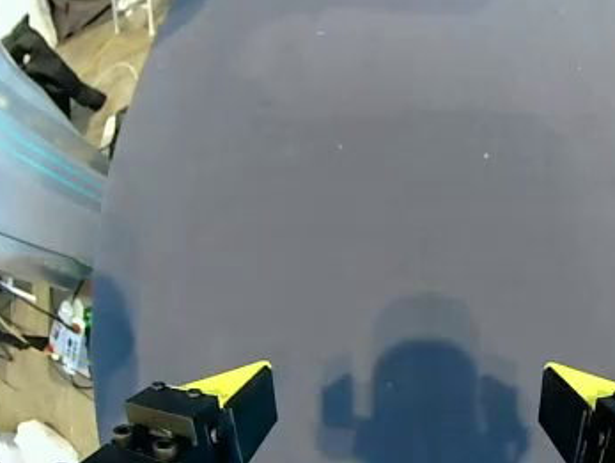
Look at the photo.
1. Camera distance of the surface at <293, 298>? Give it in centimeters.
It's 25.8 cm away.
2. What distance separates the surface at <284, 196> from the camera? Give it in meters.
The surface at <284, 196> sits about 0.282 m away.
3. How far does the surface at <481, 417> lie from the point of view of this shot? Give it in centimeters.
19.8 cm.
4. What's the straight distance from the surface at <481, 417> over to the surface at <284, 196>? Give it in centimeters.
~20.9 cm
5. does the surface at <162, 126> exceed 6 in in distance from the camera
Yes
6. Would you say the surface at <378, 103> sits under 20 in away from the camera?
Yes
